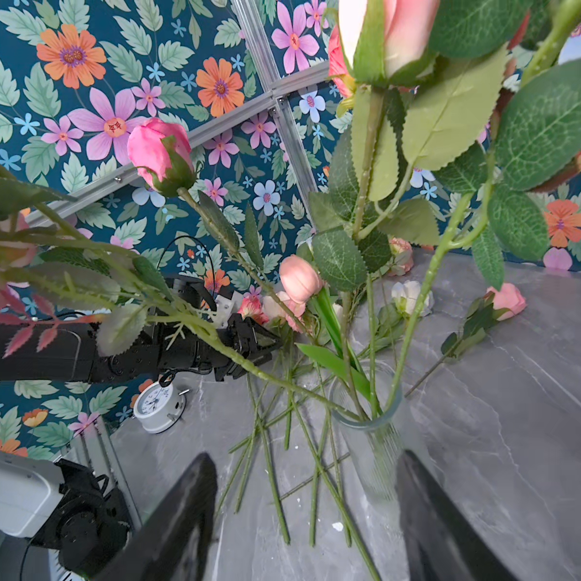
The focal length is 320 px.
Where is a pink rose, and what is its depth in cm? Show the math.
Location: (301, 281)
Endpoints: (283, 260), (311, 296)
Apparent span = √((311 − 283)² + (296 − 260)²) = 46 px
Real span ≈ 4.0 cm
Depth = focal length × real span ÷ apparent span = 320 × 4.0 ÷ 46 = 27.8 cm
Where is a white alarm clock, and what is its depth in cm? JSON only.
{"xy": [160, 404], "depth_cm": 62.4}
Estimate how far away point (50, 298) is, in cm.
15.4
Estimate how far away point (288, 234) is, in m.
0.973
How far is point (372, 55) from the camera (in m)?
0.120
